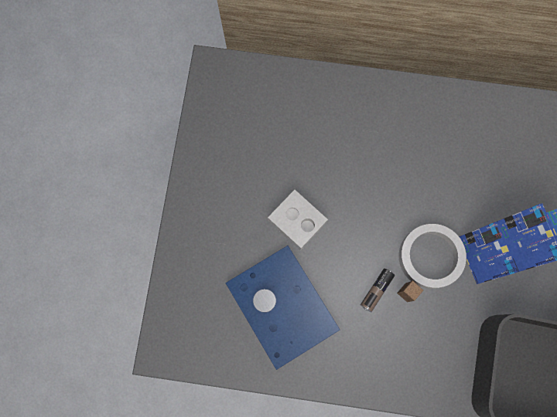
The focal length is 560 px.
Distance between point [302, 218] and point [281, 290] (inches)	4.6 inches
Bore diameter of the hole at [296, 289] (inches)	0.5 inches
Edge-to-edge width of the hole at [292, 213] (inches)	0.8 inches
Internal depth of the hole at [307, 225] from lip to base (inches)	0.8 inches
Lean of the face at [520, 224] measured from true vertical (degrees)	29 deg
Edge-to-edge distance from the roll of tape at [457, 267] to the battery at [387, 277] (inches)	0.7 inches
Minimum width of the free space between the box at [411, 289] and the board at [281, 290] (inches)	4.3 inches
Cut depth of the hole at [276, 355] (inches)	0.4 inches
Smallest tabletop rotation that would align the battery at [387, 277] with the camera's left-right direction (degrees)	56 deg
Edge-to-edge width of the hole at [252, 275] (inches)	0.4 inches
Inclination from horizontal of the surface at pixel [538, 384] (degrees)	0 deg
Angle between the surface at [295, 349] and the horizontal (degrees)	0 deg
